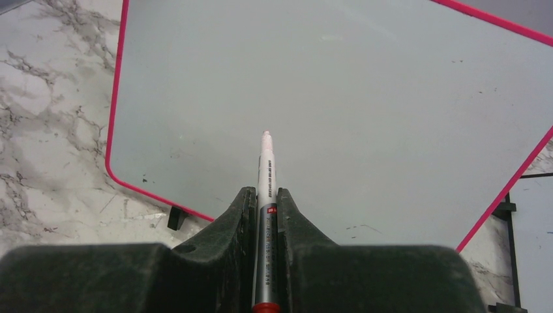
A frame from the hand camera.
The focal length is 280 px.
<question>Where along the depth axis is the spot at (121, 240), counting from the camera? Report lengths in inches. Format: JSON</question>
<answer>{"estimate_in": 13.5}</answer>
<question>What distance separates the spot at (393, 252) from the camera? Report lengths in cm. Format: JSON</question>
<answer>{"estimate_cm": 3.8}</answer>
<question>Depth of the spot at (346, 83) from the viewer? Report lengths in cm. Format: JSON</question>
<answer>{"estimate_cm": 25.9}</answer>
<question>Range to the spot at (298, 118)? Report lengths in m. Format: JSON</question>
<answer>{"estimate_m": 0.274}</answer>
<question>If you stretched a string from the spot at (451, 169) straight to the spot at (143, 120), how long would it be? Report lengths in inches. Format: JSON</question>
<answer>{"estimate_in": 13.0}</answer>
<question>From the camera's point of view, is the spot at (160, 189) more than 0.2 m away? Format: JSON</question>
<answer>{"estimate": true}</answer>
